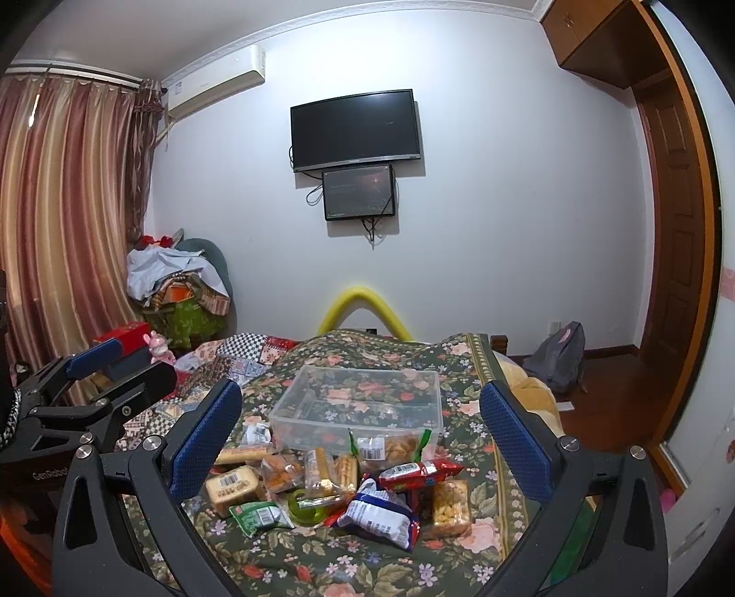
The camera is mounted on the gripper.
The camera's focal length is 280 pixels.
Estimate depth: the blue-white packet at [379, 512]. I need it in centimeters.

25.0 centimeters

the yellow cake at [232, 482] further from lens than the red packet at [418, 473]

Yes

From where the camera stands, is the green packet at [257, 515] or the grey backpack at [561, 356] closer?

The green packet

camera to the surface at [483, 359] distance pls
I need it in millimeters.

676 millimeters

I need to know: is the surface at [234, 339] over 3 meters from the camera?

No

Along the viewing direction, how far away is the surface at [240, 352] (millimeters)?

1132 millimeters

